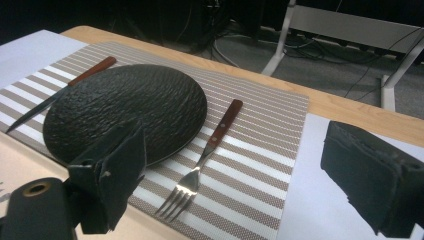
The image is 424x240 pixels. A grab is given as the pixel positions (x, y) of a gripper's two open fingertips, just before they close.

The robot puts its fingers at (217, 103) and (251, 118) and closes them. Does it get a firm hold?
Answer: Yes

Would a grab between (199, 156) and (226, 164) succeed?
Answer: No

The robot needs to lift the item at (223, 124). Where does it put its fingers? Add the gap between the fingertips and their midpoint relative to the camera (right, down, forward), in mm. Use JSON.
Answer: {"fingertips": [[216, 118], [238, 124]], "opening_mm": 33, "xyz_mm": [23, 1, 306]}

